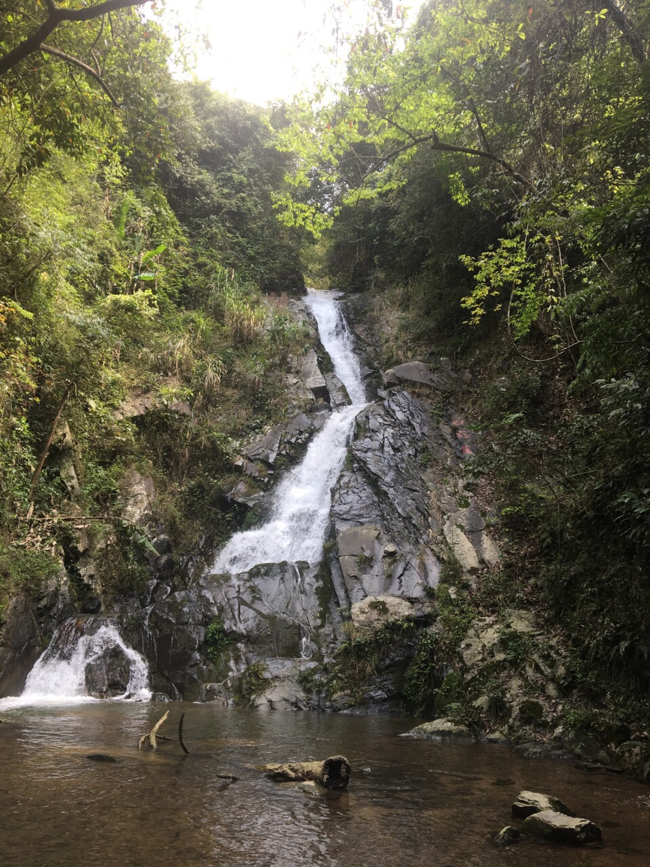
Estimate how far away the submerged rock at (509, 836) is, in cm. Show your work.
Edges: (495, 836), (520, 836)
Real size ≈ 16.0 cm
Size in the image = 520 − 495 = 25 px
Focal length ≈ 500 px
Distance = focal length × real size ÷ size in the image = 500 × 16.0 ÷ 25 = 320.0 cm
